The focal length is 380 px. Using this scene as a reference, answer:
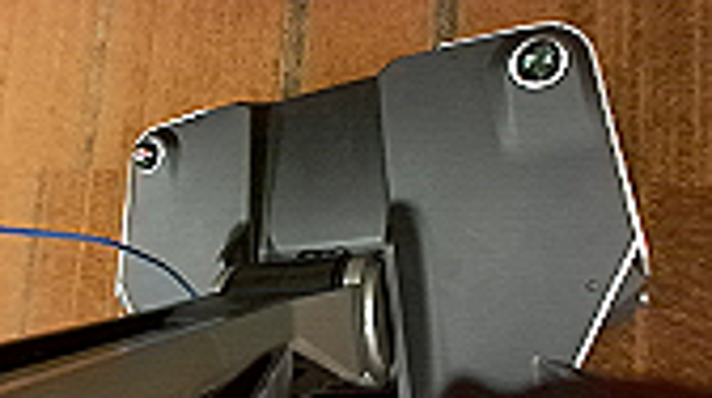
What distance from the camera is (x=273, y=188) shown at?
1.740ft

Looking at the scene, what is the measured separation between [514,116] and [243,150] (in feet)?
1.125

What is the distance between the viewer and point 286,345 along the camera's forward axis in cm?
24.1

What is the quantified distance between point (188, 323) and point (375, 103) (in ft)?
1.245

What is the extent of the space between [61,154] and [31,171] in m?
0.138

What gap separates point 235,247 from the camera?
48.8 centimetres

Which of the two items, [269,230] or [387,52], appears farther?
[387,52]

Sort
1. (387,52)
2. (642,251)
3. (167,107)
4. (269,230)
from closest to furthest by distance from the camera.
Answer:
(642,251), (269,230), (387,52), (167,107)

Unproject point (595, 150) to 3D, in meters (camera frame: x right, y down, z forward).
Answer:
(0.234, -0.047, 0.372)

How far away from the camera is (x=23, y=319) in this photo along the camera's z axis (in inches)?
42.18

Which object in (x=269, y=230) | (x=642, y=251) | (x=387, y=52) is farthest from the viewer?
(x=387, y=52)

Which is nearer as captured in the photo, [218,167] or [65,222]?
[218,167]

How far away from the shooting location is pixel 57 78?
113.3 centimetres

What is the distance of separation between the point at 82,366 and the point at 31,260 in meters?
1.261

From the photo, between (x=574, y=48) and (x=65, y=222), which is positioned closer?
(x=574, y=48)

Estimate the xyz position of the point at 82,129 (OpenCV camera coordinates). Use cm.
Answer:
(-75.8, -19.5, 106.4)

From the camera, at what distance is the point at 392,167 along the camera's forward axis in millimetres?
436

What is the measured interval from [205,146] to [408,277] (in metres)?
0.355

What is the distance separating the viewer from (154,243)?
0.550m

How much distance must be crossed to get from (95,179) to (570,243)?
1.117 metres

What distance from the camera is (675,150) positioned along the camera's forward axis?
567mm

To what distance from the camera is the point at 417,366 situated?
35.5 cm

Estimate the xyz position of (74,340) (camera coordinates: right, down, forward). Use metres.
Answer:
(-0.131, 0.066, 0.178)
